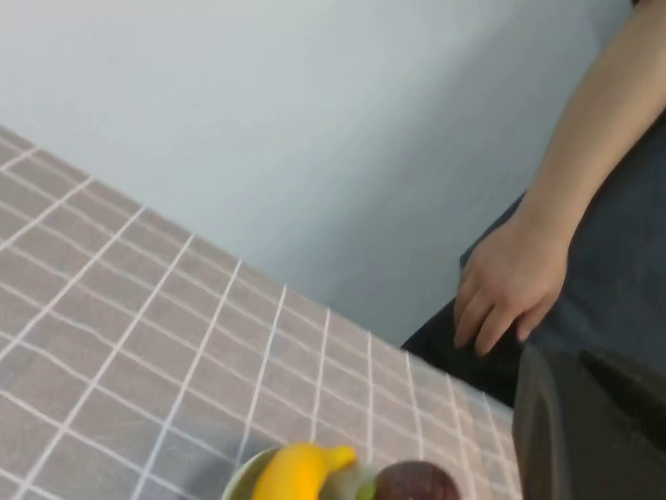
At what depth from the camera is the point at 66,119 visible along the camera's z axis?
1.949ft

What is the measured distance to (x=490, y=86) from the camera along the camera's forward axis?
65.3cm

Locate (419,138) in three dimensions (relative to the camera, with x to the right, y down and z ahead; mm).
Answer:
(96, -134, 671)

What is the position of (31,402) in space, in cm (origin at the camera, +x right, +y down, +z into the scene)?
(-15.4, 7.1, 32.9)

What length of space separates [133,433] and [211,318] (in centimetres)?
14.5

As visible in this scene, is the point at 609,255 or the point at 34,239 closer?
the point at 34,239

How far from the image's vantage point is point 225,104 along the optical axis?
0.61 m

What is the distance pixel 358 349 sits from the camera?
0.58 metres

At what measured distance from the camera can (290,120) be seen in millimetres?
631

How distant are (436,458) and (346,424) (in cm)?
8.6

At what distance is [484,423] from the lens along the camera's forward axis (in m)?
0.61

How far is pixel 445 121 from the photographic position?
2.188 feet

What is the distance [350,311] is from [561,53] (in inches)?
14.70

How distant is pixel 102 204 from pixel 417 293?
1.351 feet

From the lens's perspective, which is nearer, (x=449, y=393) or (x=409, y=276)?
(x=449, y=393)

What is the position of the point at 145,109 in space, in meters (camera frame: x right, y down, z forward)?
(-0.174, -0.145, 0.598)

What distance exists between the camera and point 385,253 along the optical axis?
0.75m

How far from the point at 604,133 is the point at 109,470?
1.503 ft

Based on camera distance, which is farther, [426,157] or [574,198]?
[426,157]

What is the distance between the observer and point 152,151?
0.62 meters

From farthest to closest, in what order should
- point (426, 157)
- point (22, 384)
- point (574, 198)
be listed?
point (426, 157)
point (574, 198)
point (22, 384)

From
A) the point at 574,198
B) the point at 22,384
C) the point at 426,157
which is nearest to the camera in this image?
the point at 22,384

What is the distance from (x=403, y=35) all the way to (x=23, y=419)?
18.42 inches
